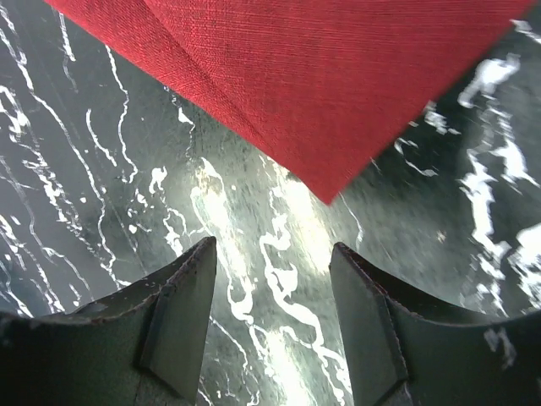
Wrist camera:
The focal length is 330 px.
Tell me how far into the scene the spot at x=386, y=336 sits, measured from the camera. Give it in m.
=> about 0.075 m
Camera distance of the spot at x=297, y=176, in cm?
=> about 17.2 cm
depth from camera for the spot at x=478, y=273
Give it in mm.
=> about 168 mm
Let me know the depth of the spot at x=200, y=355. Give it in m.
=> about 0.123 m
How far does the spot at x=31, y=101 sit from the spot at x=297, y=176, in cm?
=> about 20.7 cm
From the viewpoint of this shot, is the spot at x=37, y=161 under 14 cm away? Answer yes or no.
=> no
